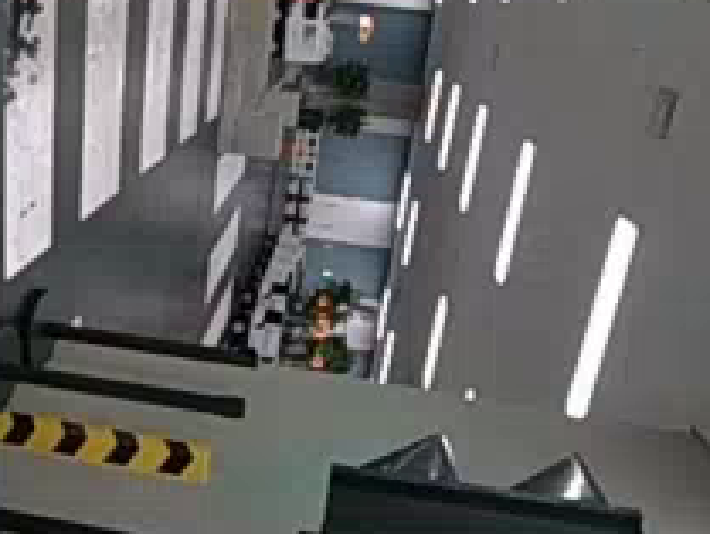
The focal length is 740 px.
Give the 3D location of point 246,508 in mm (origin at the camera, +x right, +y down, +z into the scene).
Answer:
(-382, 834, 2538)

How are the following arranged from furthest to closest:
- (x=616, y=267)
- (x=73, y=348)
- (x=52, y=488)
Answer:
(x=616, y=267) > (x=73, y=348) > (x=52, y=488)

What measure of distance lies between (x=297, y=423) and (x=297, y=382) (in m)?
0.326

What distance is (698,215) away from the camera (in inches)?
138.16

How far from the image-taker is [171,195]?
4.914 meters

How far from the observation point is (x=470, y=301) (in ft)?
25.852

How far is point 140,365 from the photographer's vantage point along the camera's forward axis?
3.079 metres

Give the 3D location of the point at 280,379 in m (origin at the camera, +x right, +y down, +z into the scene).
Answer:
(-0.325, 0.473, 3.118)

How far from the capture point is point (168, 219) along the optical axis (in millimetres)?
4955

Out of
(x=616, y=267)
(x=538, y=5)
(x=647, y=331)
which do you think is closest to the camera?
(x=647, y=331)

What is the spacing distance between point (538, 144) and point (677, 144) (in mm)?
2458

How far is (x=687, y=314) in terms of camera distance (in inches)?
136.80

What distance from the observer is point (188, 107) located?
4.971 metres

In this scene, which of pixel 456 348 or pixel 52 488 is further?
pixel 456 348

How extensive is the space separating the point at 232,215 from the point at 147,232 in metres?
3.772

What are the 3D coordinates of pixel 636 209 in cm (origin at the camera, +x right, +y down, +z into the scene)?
(147.0, -31.2, 418.3)

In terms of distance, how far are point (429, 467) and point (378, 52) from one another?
13082 millimetres

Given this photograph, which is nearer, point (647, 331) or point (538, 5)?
point (647, 331)

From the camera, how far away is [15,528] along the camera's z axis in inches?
64.39

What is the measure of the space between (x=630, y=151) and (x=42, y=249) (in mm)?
3229

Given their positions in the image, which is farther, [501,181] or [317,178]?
[317,178]

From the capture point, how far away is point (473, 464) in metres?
2.751

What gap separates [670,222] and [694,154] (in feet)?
1.098
